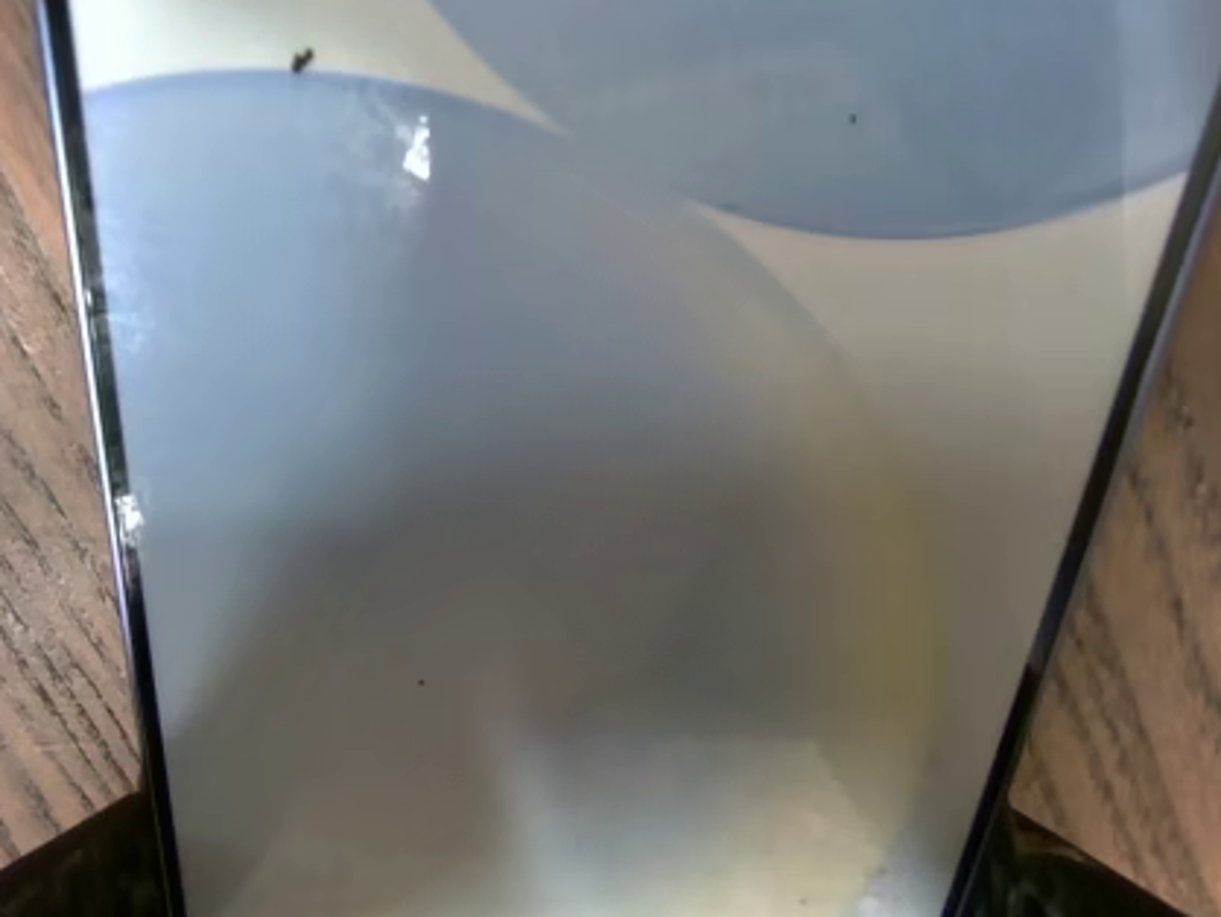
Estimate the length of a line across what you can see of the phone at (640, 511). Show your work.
Actual span ≈ 8.2 cm
Opposite edges: (109, 511), (1096, 511)
Span in the image = 1096 - 109 = 987 px
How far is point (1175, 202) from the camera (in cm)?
6.9
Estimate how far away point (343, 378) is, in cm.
7.2
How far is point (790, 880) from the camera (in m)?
0.089
